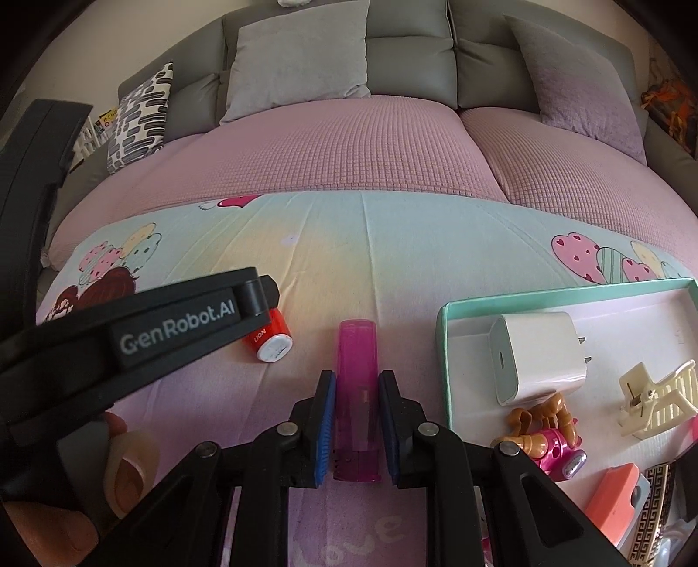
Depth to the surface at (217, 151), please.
The depth is 38.3cm.

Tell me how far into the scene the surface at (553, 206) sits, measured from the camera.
The depth is 24.2cm.

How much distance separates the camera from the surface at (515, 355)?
About 9.8cm from the camera.

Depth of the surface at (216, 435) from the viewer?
The surface at (216, 435) sits about 12.0cm away.

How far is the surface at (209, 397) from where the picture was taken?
Depth: 13.3cm.

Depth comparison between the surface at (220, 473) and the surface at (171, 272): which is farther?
I'd go with the surface at (171, 272).

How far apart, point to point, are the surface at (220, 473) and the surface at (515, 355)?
roughly 11.8cm

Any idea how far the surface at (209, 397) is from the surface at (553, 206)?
Best guess: 38.5cm.

